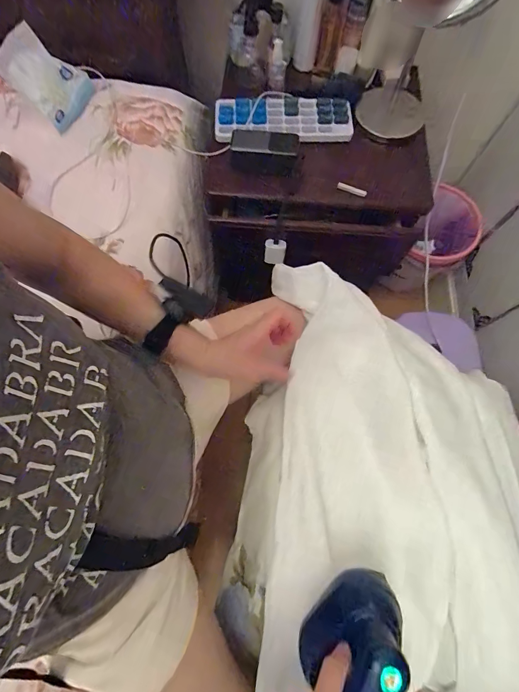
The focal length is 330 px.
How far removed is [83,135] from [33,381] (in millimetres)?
674

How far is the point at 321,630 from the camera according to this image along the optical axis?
13.33 inches

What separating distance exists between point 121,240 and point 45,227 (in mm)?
260

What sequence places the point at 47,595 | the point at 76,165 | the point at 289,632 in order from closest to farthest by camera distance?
1. the point at 47,595
2. the point at 289,632
3. the point at 76,165

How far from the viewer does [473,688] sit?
1.419 feet

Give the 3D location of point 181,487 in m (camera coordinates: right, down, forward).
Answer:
(-0.085, 0.155, 0.356)

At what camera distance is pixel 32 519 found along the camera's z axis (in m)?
0.209

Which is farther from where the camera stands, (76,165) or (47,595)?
(76,165)

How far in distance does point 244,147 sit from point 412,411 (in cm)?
55.2

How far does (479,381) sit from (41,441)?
59.9cm

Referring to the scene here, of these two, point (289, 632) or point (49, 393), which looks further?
point (289, 632)

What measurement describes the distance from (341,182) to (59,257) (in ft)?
1.761

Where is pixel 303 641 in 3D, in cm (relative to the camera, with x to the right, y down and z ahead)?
(4.7, 31.3, 34.6)

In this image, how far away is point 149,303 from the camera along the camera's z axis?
16.14 inches

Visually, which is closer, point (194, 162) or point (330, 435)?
point (330, 435)

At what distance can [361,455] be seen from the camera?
1.692 ft

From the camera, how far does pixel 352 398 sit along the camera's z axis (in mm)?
531

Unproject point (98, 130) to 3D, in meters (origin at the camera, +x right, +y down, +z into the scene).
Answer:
(-0.331, -0.443, 0.672)

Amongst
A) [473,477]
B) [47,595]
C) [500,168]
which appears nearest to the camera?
[47,595]

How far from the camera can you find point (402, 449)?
0.492m

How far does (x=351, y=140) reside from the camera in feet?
2.212

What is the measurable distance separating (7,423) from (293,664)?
421mm

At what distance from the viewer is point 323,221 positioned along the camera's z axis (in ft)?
2.197
